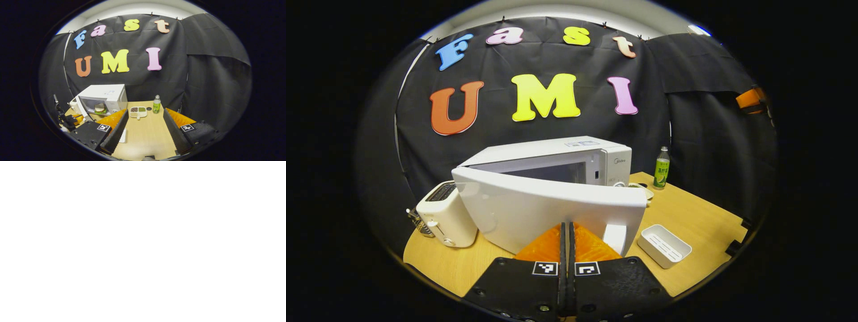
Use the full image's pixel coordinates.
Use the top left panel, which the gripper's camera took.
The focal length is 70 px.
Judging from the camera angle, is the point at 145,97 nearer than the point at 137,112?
No

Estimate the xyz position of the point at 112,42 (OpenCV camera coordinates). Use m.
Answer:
(-0.380, -0.543, 0.681)

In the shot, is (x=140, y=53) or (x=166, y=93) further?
(x=166, y=93)

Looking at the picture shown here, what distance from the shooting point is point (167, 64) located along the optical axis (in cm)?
78.1

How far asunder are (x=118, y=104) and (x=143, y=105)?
0.358 meters

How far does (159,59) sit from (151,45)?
0.210 m

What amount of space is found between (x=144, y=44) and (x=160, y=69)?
1.221 feet

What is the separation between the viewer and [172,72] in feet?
2.631

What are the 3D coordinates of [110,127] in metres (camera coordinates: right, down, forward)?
(-0.043, 0.065, 0.067)

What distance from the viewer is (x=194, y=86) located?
64.9 centimetres

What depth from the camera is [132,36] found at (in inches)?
26.56

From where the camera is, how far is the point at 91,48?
2.128 feet

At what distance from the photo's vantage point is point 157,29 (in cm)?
62.9

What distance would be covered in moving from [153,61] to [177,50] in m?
0.345

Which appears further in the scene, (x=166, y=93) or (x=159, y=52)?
(x=166, y=93)

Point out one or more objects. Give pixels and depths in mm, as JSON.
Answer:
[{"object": "sandwich", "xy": [99, 107], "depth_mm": 551}, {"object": "microwave", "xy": [104, 94], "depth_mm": 493}, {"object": "table", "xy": [145, 134], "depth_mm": 378}]

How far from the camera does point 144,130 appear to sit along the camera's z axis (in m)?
0.411

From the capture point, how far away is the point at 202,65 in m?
0.507
